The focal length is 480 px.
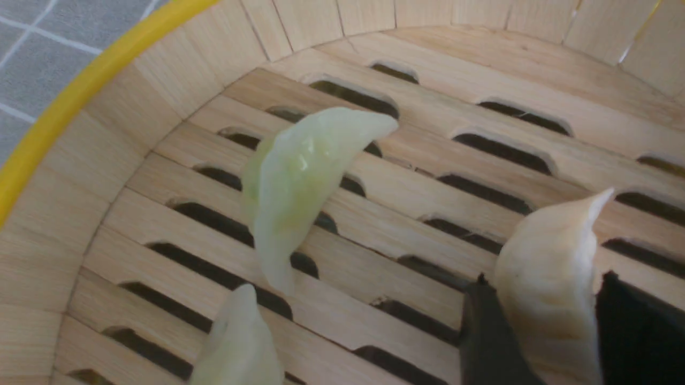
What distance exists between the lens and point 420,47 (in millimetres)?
185

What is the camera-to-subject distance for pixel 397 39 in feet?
0.616

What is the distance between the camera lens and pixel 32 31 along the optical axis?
0.660 ft

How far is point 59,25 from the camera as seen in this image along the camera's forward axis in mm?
203

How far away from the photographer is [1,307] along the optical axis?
0.136 meters
